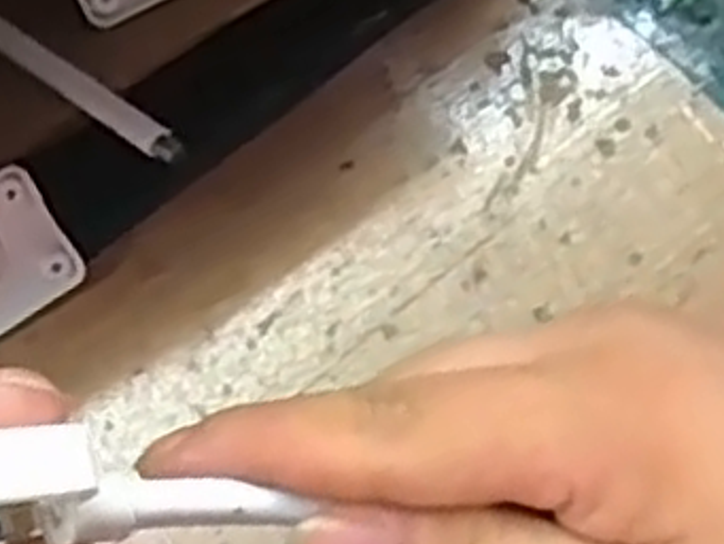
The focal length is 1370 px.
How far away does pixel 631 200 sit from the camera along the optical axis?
0.391 metres

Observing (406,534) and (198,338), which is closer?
(406,534)

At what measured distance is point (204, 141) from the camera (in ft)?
1.249

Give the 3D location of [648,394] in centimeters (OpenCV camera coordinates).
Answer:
(4.6, 2.0, 23.0)

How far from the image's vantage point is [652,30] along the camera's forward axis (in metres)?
0.415

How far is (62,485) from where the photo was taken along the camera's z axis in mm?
207

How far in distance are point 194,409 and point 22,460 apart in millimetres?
154

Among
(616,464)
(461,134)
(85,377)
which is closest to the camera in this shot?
(616,464)

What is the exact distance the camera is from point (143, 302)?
369mm

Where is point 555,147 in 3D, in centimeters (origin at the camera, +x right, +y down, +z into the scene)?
(5.4, -3.5, 39.5)

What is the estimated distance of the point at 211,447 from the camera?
0.241 metres

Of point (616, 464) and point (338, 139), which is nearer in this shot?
point (616, 464)

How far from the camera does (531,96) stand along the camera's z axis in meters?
0.402

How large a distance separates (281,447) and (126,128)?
138 mm

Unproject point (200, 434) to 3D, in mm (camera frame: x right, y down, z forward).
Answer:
(-29, 29, 243)

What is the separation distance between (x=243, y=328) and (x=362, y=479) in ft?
0.445

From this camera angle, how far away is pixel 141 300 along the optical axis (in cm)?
36.9

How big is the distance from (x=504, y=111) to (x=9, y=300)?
0.151 m

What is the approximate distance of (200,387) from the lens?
0.361 metres

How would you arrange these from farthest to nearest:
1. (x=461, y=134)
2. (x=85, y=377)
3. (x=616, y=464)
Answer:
(x=461, y=134), (x=85, y=377), (x=616, y=464)

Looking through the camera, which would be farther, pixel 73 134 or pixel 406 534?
pixel 73 134

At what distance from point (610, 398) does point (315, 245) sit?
0.161m

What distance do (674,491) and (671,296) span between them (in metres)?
0.158
